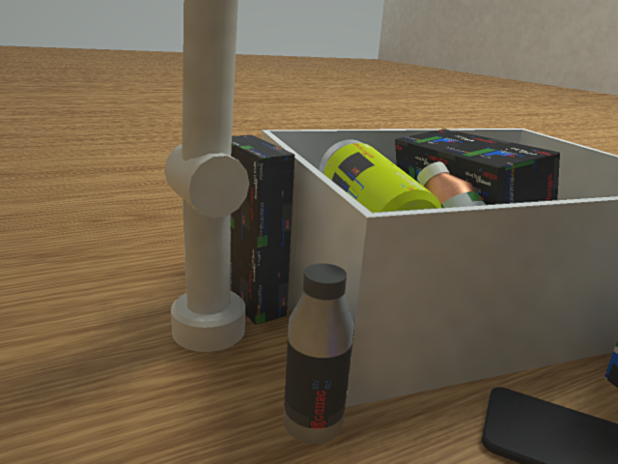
Q: distance between the spot at (x=295, y=406) and the box near (x=263, y=229) in centimeters? 17.5
Distance from camera to the bottle near (x=318, y=357): does it exceed 56 cm? (yes/no) No
Which object lies further away from the lens, the spot at (x=573, y=388) or the spot at (x=238, y=450)? spot at (x=573, y=388)
